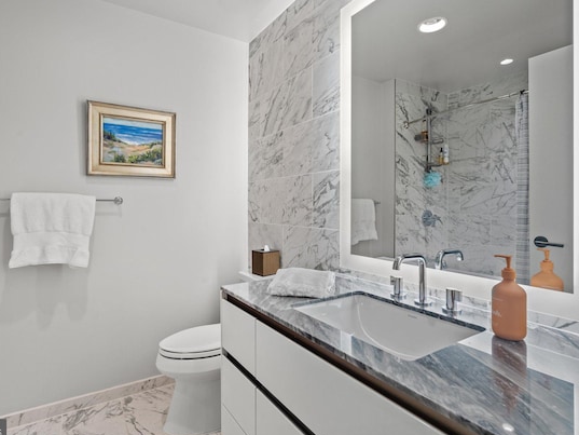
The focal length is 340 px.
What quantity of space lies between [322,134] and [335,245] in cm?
58

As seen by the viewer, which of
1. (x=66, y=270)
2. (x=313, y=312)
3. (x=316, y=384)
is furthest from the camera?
(x=66, y=270)

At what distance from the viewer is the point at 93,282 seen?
78.3 inches

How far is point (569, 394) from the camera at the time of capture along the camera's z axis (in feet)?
2.09

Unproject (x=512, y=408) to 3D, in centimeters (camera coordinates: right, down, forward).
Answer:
(38, 33, 59)

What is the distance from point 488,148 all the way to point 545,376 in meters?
0.71

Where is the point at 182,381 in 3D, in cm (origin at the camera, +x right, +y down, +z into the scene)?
(-56, 86, 175)

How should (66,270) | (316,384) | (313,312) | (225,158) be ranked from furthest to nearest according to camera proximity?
(225,158), (66,270), (313,312), (316,384)

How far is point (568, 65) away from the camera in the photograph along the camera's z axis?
37.1 inches

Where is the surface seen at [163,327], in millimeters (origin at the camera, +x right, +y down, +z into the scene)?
(-847, 735, 2221)

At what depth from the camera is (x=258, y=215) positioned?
7.79 feet

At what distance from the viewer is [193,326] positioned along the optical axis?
2343 mm

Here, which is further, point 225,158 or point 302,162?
point 225,158

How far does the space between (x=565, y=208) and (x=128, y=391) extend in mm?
2379

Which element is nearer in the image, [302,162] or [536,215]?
[536,215]

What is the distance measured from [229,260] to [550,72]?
2047 millimetres

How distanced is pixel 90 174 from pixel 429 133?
184 cm

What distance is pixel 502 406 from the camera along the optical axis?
60 cm

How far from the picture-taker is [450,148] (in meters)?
1.26

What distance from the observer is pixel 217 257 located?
7.96 feet

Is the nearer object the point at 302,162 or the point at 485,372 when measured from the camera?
the point at 485,372

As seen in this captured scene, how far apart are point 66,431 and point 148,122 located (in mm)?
1810

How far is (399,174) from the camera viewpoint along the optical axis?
147cm
